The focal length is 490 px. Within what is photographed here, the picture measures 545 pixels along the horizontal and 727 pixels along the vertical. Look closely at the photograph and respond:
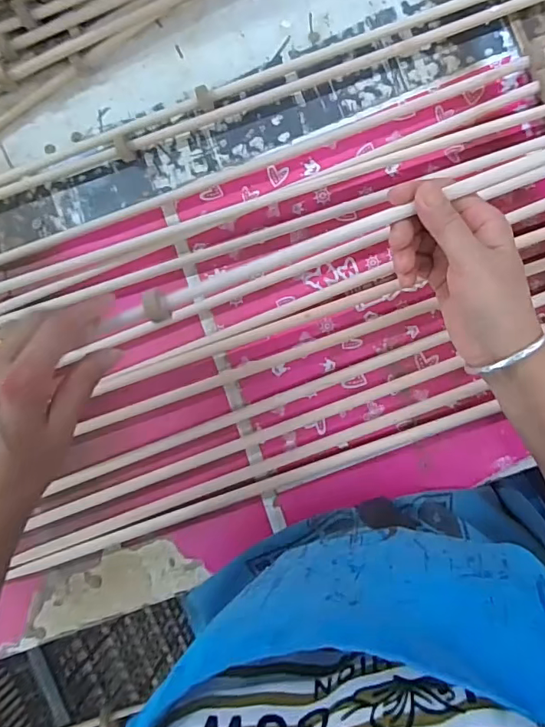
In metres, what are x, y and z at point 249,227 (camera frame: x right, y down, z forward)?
(-0.020, -0.134, 0.460)

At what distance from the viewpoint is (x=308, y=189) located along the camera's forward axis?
1.462 feet

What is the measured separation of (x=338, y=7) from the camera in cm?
42.2

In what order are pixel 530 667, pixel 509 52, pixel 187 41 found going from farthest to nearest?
pixel 187 41 > pixel 509 52 > pixel 530 667

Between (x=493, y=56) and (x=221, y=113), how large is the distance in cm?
26.6

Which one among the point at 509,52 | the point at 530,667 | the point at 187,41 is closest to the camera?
the point at 530,667

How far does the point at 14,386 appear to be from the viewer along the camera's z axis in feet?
1.043

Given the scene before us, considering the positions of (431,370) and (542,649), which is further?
(431,370)

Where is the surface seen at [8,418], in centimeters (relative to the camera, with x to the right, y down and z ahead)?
(-15.3, 2.7, 31.9)

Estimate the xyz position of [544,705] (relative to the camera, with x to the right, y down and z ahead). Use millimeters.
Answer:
(113, 137, 214)

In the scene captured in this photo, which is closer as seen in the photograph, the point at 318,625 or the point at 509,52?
the point at 318,625

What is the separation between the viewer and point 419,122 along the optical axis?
1.364 ft

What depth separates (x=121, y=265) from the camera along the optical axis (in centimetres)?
49.1

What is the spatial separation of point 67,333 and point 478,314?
27.3cm

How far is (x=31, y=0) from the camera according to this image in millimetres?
455

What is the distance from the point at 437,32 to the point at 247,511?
1.582 feet

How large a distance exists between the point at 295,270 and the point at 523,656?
0.327 metres

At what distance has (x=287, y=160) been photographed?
44.7 cm

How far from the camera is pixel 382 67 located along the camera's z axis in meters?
0.419

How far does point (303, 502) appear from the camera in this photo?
1.538 feet

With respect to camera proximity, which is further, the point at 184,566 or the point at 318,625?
the point at 184,566

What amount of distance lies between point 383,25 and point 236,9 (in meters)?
0.150

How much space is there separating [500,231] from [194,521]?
1.214 ft
